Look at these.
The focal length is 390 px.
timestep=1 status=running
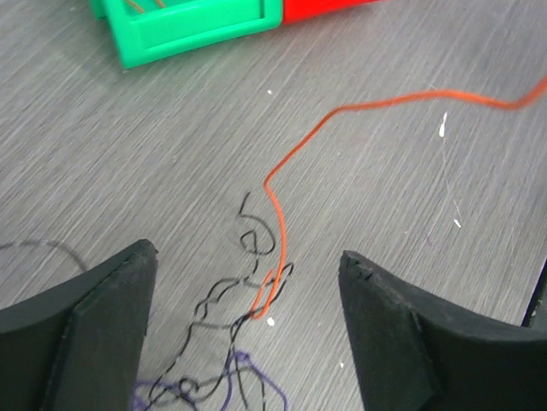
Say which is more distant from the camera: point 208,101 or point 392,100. point 392,100
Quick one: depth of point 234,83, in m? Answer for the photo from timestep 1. 0.297 meters
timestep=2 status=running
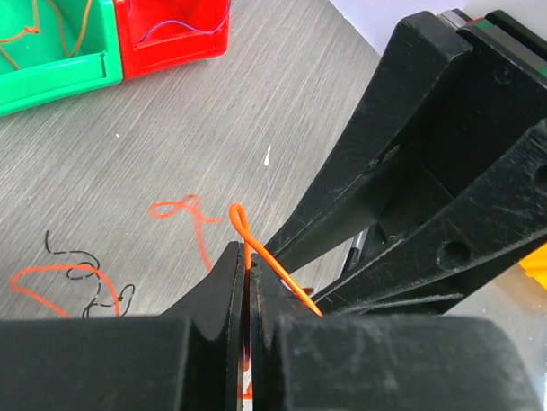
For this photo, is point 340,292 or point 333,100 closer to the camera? point 340,292
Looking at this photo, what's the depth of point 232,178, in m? 0.411 meters
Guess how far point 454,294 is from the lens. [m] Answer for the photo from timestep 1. 0.323 meters
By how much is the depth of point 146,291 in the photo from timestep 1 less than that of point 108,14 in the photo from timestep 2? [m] 0.159 meters
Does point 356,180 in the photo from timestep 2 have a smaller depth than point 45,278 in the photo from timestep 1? yep
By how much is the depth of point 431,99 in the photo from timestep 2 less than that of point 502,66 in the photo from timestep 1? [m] 0.275 meters
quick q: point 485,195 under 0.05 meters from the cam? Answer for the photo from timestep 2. nope
